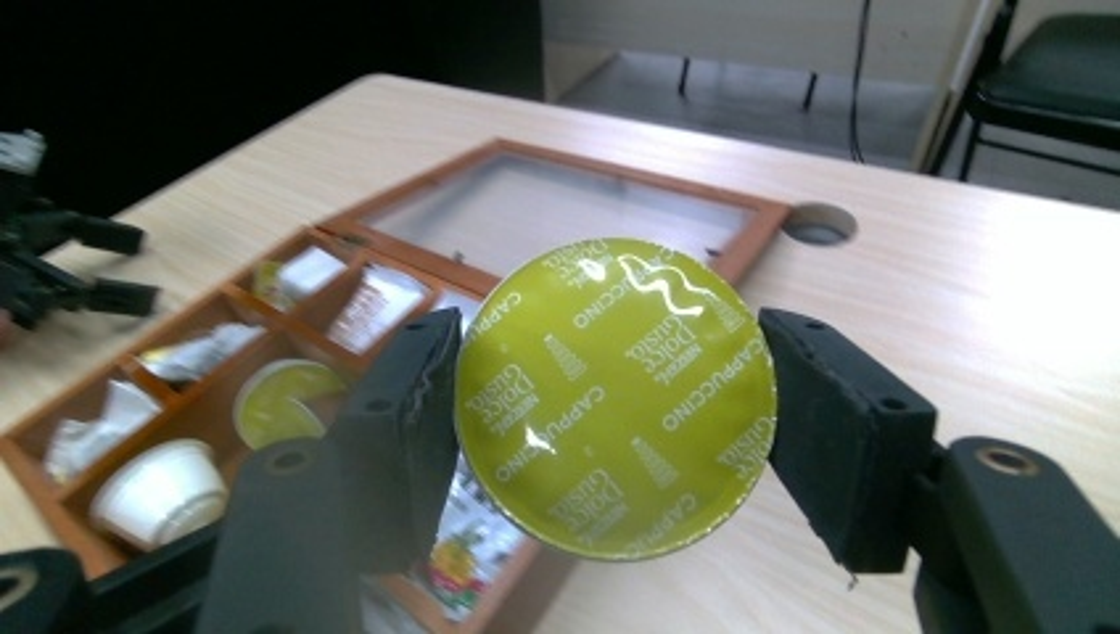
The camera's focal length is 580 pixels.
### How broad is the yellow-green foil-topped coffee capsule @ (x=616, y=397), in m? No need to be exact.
0.05 m

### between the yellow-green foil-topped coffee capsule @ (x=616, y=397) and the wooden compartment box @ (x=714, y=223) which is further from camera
the wooden compartment box

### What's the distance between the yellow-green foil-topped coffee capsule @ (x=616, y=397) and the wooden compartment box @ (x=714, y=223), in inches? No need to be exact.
13 in

